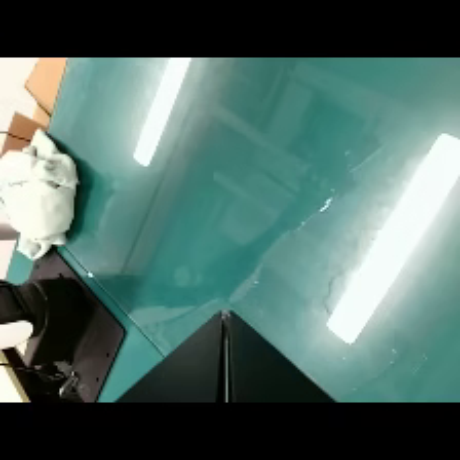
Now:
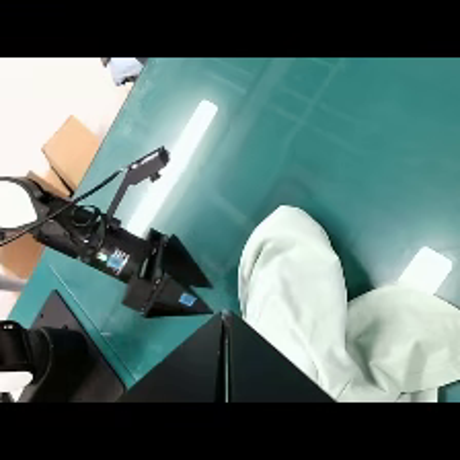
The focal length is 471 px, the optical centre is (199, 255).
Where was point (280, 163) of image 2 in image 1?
[245, 72]
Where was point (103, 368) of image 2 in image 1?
[102, 313]
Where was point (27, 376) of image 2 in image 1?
[28, 328]
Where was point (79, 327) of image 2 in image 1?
[73, 274]
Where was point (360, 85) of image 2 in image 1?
out of view
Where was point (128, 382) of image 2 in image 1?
[127, 325]
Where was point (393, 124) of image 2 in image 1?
out of view
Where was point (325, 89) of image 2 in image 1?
out of view
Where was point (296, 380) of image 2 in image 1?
on the gripper
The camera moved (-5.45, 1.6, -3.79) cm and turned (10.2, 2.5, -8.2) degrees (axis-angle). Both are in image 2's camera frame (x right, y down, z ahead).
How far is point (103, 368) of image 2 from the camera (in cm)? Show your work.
Match in image 1: (102, 313)
Lens distortion: small
Corrected for the turn = (102, 313) rotated by (-10.2, -2.5, 8.2) degrees = (63, 385)
Disparity in x = 63 − 103 = -40 px
Pixels from centre = 63 − 199 = -136 px
Depth = (focal length × move right − pixels from centre × move ahead) ÷ disparity = (471 × (-5.45) − (-136) × (-3.79)) ÷ (-40) = (-2566.95 − 515.44) ÷ (-40) = -3082.39 ÷ (-40) = 77.1 cm
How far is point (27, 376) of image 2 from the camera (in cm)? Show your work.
Match in image 1: (28, 328)
Lens distortion: small
Corrected for the turn = (28, 328) rotated by (-10.2, -2.5, 8.2) degrees = (-19, 390)
Disparity in x = -19 − 27 = -46 px
Pixels from centre = -19 − 199 = -218 px
Depth = (focal length × move right − pixels from centre × move ahead) ÷ disparity = (471 × (-5.45) − (-218) × (-3.79)) ÷ (-46) = (-2566.95 − 826.22) ÷ (-46) = -3393.17 ÷ (-46) = 73.8 cm
